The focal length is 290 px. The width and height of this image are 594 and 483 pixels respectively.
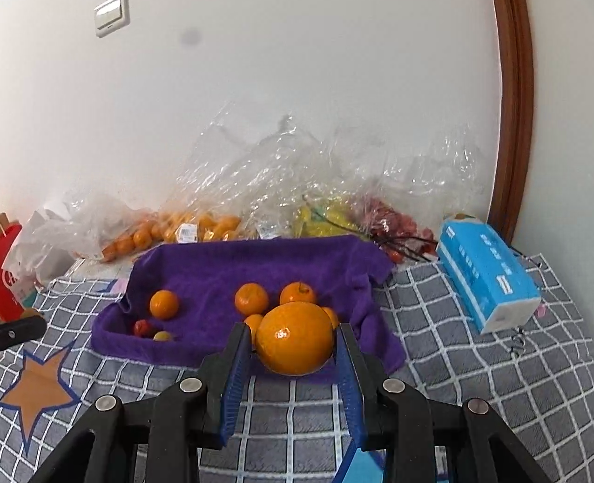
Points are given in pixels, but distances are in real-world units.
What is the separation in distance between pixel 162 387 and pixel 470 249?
40.2 centimetres

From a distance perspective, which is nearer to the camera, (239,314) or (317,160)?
(239,314)

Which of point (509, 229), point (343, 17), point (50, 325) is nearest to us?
point (50, 325)

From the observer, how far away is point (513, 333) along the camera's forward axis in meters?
0.268

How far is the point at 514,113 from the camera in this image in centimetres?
40.4

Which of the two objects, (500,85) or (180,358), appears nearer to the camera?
(180,358)

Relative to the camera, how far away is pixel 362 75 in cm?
44.3

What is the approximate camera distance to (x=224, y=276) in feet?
1.379

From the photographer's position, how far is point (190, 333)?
327 mm

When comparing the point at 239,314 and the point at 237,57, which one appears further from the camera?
the point at 237,57

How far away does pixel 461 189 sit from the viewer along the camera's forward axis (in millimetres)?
463

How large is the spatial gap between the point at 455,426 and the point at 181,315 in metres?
0.362

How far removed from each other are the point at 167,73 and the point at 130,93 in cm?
9.5

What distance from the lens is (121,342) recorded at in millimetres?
285

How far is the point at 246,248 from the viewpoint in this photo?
1.439 ft

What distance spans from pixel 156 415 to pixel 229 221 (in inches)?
18.30

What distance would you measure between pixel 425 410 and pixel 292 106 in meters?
0.510

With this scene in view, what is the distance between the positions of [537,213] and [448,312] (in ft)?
1.144

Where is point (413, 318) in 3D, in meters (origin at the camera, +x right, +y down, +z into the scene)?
(0.142, 0.092, 0.319)

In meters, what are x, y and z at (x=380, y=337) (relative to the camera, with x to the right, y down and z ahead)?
(0.086, 0.098, 0.274)

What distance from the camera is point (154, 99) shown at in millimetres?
470

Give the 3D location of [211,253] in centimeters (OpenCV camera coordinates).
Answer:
(-13.6, 1.8, 44.4)

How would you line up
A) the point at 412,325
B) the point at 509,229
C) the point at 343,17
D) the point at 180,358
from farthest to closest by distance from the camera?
1. the point at 509,229
2. the point at 343,17
3. the point at 412,325
4. the point at 180,358
